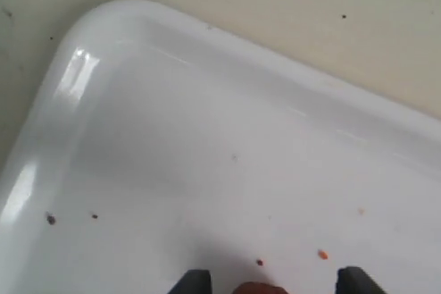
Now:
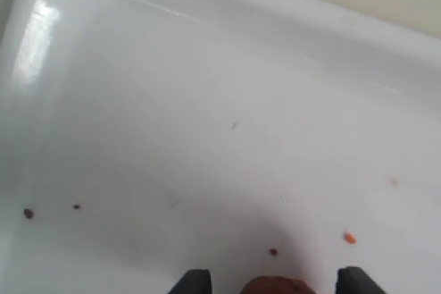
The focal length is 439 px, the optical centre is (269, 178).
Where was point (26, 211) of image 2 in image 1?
[49, 217]
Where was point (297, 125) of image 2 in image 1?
[285, 160]
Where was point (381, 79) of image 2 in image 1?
[353, 128]
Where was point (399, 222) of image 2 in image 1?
[363, 244]
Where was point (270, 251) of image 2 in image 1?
[257, 262]
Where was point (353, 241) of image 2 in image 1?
[326, 257]
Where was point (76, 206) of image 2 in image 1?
[94, 216]
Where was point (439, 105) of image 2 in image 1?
[397, 152]
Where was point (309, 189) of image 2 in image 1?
[292, 213]
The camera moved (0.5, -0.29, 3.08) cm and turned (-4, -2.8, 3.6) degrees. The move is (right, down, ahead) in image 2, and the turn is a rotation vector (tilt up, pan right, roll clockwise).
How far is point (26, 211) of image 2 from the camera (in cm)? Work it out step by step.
Same point in image 1: (49, 217)
Lens distortion: small
Without the rotation = (49, 217) rotated by (4, 2.8, -3.6) degrees = (78, 198)
Shift in x = 78 - 26 = 52 px
Pixels from centre = 78 - 269 = -191 px
Depth = (focal length * move right - pixels from centre * move ahead) / shift = (439 * 0.5 - (-191) * 3.08) / 52 = (219.5 - (-588.28)) / 52 = 807.78 / 52 = 15.5 cm
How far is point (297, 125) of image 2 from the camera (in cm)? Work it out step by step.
Same point in image 1: (285, 160)
Lens distortion: small
Without the rotation = (285, 160) rotated by (4, 2.8, -3.6) degrees = (305, 127)
Shift in x = 305 - 297 = 8 px, too small to triangulate
Estimated depth ~ 13.6 cm
